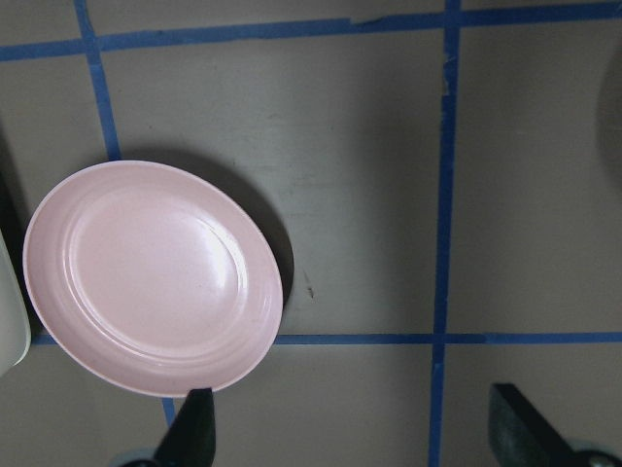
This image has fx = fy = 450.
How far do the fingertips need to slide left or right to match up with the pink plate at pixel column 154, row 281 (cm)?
13.7 left
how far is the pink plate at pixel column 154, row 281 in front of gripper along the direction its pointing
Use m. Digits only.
0.190
